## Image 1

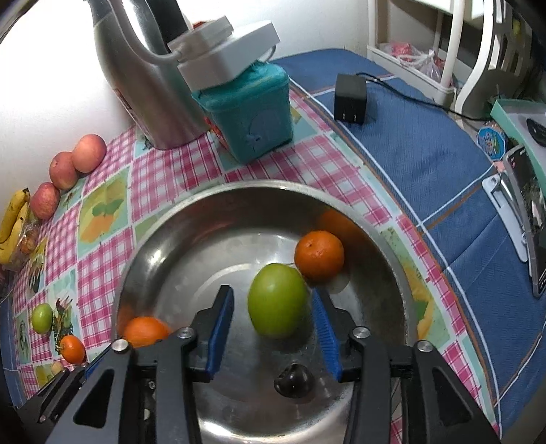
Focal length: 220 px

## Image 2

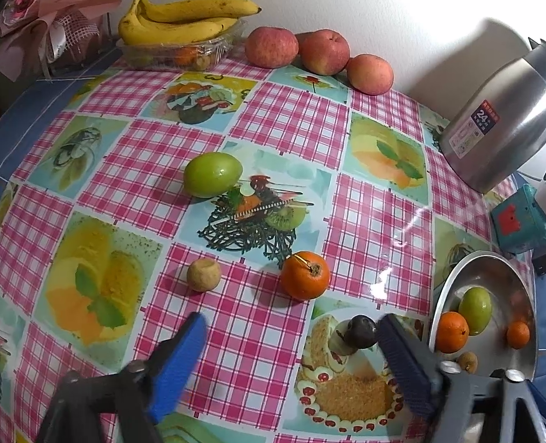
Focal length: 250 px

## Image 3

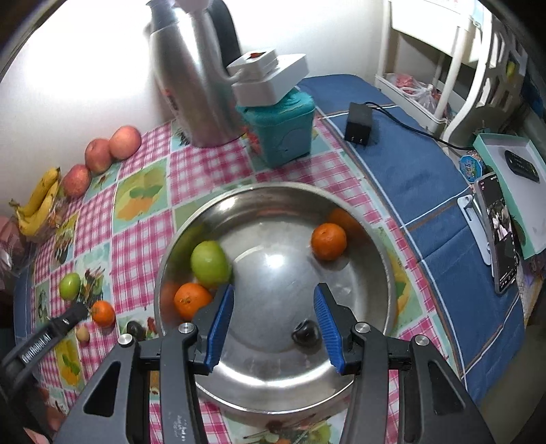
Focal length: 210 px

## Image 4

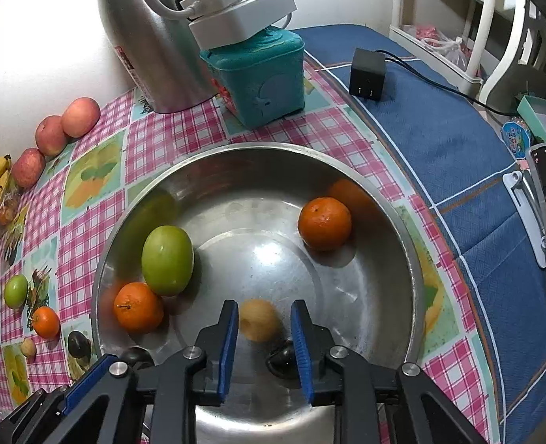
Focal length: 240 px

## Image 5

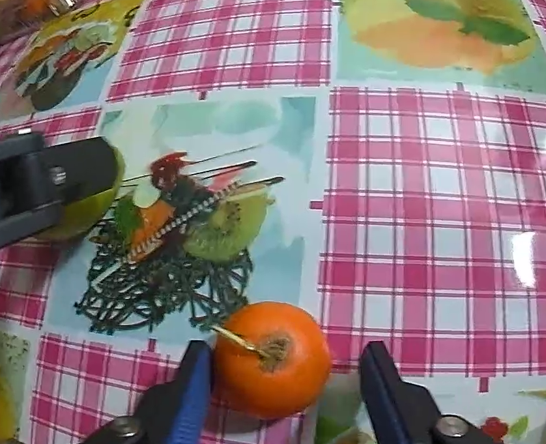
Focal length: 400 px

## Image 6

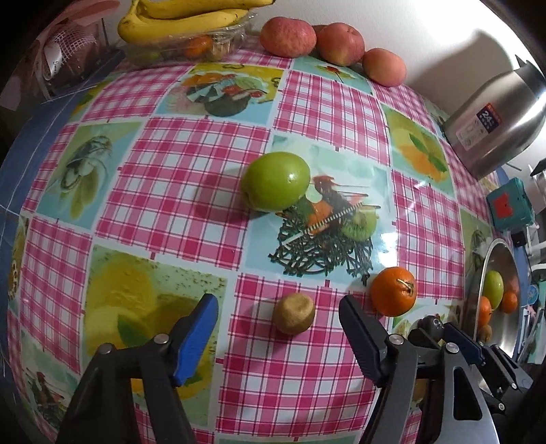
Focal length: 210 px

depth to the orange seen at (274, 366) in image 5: 0.11 metres.
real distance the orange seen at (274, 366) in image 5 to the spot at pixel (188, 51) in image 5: 0.18 metres.
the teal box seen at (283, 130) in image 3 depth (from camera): 0.22 metres.
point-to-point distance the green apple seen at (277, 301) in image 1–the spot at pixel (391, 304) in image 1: 0.08 metres.
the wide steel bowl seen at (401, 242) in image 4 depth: 0.13 metres.
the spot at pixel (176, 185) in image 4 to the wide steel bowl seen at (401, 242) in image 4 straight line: 0.17 metres.
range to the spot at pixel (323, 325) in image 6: 0.14 metres.
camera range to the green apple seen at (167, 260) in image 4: 0.15 metres.
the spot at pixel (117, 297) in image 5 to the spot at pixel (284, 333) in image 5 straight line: 0.08 metres.
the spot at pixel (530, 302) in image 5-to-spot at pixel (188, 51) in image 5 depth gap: 0.08 metres.
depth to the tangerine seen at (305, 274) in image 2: 0.17 metres.
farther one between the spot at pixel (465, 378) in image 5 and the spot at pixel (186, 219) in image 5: The spot at pixel (186, 219) in image 5.
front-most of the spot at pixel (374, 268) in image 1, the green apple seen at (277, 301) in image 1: The green apple seen at (277, 301) in image 1.
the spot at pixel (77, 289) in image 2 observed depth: 0.17 metres.
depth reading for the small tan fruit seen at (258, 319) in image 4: 0.16 metres.
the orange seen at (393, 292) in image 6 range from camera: 0.12 metres.
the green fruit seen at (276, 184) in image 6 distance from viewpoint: 0.12 metres.
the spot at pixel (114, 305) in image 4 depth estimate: 0.14 metres.
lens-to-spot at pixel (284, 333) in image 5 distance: 0.11 metres.
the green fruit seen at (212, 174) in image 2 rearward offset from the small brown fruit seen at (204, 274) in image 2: 0.03 metres.
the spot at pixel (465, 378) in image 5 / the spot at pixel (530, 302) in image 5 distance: 0.04 metres.
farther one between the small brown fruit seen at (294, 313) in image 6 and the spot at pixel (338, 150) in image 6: The spot at pixel (338, 150) in image 6.
